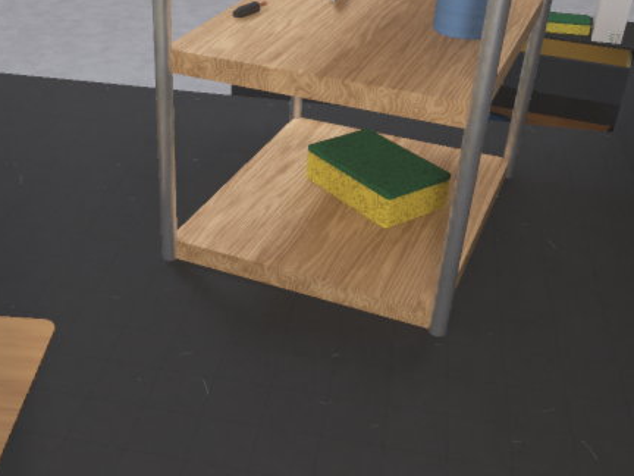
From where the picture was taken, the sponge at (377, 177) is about 71 cm away.
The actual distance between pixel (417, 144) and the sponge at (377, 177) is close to 15 cm.
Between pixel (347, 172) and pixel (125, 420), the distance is 30 cm.
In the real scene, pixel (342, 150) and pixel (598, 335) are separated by 26 cm, point to point.
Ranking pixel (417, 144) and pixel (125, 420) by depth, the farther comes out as pixel (417, 144).
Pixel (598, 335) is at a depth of 63 cm.
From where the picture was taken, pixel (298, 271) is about 64 cm away.
